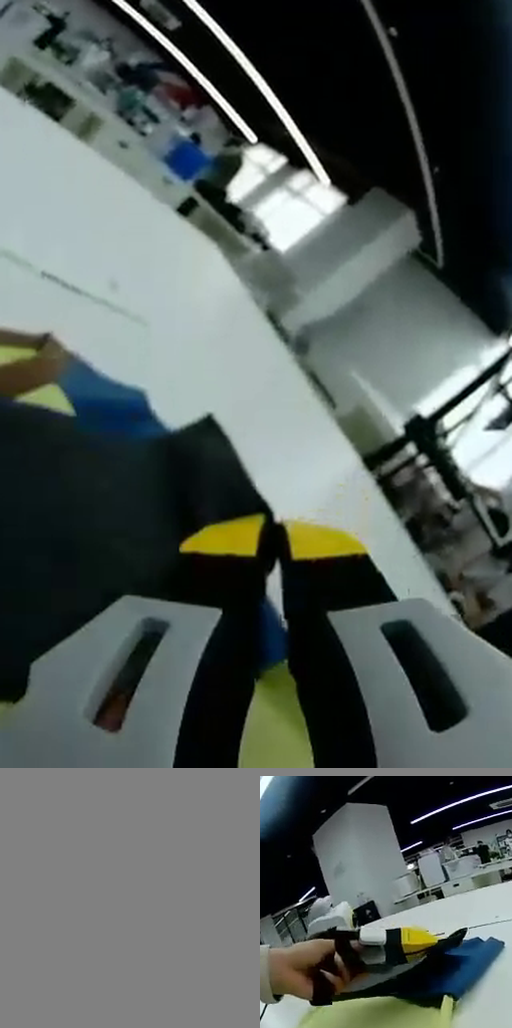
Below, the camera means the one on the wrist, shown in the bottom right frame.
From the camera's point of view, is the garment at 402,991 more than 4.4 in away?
Yes
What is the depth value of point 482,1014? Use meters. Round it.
Approximately 0.17 m
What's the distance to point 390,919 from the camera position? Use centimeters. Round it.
Approximately 118 cm
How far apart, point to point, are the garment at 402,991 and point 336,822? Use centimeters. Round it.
Approximately 338 cm
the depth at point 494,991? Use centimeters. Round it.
Approximately 19 cm
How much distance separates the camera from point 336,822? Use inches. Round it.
Approximately 127 in
